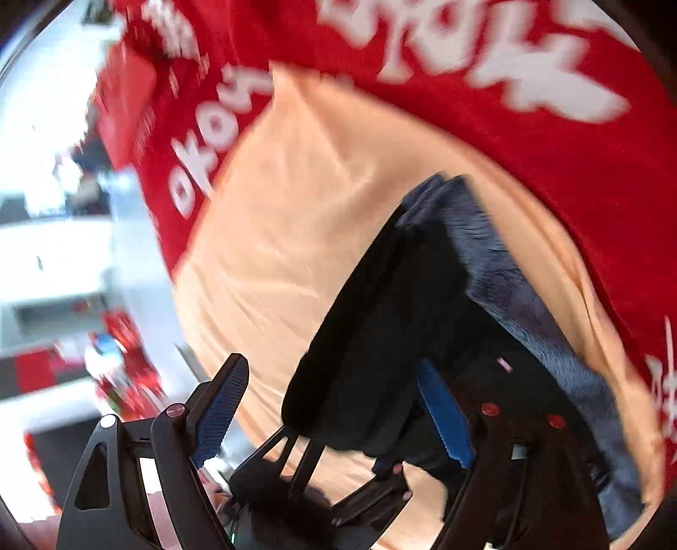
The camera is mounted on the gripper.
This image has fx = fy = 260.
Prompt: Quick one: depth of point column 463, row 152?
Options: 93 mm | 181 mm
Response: 181 mm

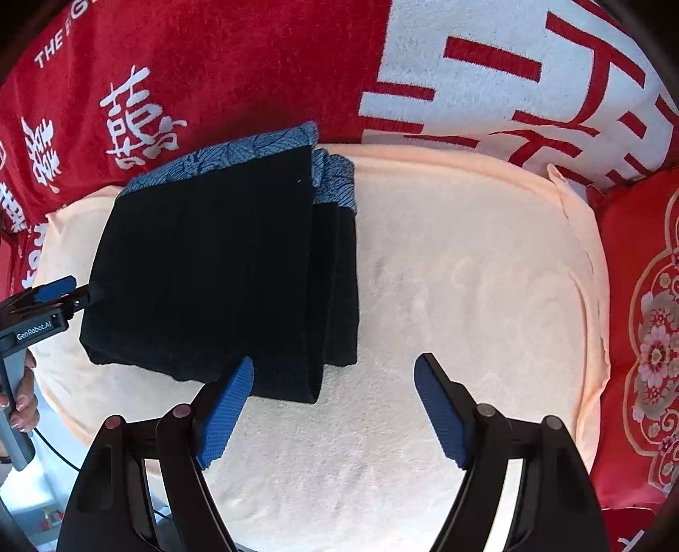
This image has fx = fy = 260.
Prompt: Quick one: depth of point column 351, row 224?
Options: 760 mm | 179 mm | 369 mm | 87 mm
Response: 179 mm

